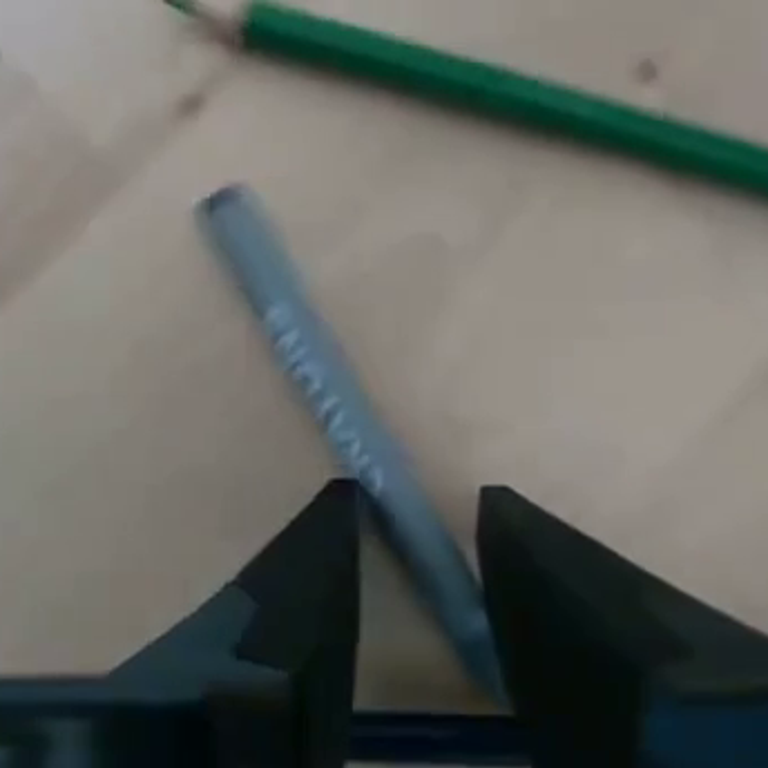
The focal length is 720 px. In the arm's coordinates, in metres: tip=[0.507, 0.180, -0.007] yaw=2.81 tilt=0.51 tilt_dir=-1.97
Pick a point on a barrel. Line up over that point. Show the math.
Barrel: at (394, 519)
Going straight down, the gripper lands at: (426, 522)
Error right in the image ≈ -0.005 m
Error up in the image ≈ 0.000 m
Image right, in the arm's axes = (cos(yaw), sin(yaw)) = (cos(2.81), sin(2.81)) = (-0.946, 0.326)
Image up, in the arm's axes = (-sin(yaw), cos(yaw)) = (-0.326, -0.946)
Move = error right × image right + error up × image up = -0.005 × (-0.946, 0.326) + 0.000 × (-0.326, -0.946) = (0.005, -0.002) m
New position = tip + move = (0.507, 0.180) + (0.005, -0.002) = (0.512, 0.178) m
Length of the move = √(0.005² + (-0.002)²) = 0.005 m
Lined up before moving (within 0.02 m)? 0.005 < 0.02, so yes
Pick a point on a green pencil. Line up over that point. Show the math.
Green pencil: at (650, 139)
Going straight down, the gripper lands at: (426, 522)
Error right in the image ≈ 0.031 m
Error up in the image ≈ 0.054 m
Image right, in the arm's axes = (cos(yaw), sin(yaw)) = (cos(2.81), sin(2.81)) = (-0.946, 0.326)
Image up, in the arm's axes = (-sin(yaw), cos(yaw)) = (-0.326, -0.946)
Move = error right × image right + error up × image up = 0.031 × (-0.946, 0.326) + 0.054 × (-0.326, -0.946) = (-0.047, -0.041) m
New position = tip + move = (0.507, 0.180) + (-0.047, -0.041) = (0.460, 0.139) m
Length of the move = √((-0.047)² + (-0.041)²) = 0.062 m
Lined up before moving (within 0.02 m)? 0.062 ≥ 0.02, so no
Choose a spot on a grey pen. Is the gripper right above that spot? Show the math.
Grey pen: at (295, 336)
Going straight down, the gripper lands at: (426, 522)
Error right in the image ≈ -0.019 m
Error up in the image ≈ 0.025 m
Image right, in the arm's axes = (cos(yaw), sin(yaw)) = (cos(2.81), sin(2.81)) = (-0.946, 0.326)
Image up, in the arm's axes = (-sin(yaw), cos(yaw)) = (-0.326, -0.946)
Move = error right × image right + error up × image up = -0.019 × (-0.946, 0.326) + 0.025 × (-0.326, -0.946) = (0.010, -0.030) m
New position = tip + move = (0.507, 0.180) + (0.010, -0.030) = (0.517, 0.150) m
Length of the move = √(0.010² + (-0.030)²) = 0.032 m
Lined up (within 0.02 m)? 0.032 ≥ 0.02, so no
